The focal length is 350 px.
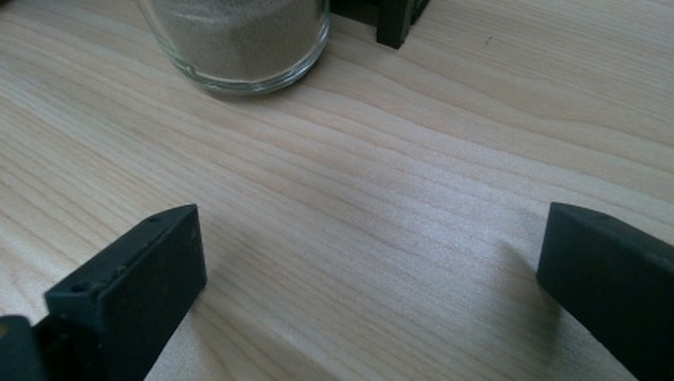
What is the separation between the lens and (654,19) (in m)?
0.142

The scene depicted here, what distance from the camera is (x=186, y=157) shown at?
11.4cm

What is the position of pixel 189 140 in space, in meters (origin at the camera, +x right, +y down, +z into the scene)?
(-0.050, -0.017, 0.118)

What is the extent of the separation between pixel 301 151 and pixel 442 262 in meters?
0.056

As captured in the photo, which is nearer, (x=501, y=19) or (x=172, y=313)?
(x=172, y=313)

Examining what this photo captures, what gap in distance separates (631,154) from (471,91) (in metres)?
0.056

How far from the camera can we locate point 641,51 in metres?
0.134

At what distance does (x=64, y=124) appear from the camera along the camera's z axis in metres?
0.121

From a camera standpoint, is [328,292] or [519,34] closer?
[328,292]

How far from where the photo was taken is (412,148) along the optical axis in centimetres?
11.5

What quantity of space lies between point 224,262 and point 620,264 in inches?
3.59

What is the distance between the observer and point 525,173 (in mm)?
110

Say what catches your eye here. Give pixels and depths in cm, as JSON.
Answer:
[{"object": "black rack leg", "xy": [395, 19], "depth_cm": 12.7}]

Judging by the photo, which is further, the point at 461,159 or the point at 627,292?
the point at 461,159

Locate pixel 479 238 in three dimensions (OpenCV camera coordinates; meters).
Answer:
(0.042, 0.014, 0.101)

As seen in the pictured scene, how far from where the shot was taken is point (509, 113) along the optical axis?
4.78 inches

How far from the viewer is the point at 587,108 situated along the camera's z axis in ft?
0.401

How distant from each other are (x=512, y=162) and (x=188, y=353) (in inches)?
4.36
